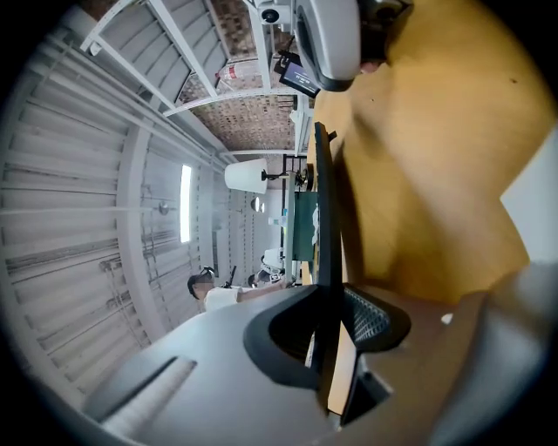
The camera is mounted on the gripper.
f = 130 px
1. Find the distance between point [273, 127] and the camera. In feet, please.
6.6
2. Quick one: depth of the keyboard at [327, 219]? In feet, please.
0.4
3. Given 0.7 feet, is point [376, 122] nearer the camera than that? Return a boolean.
true
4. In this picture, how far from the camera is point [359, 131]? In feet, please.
0.5
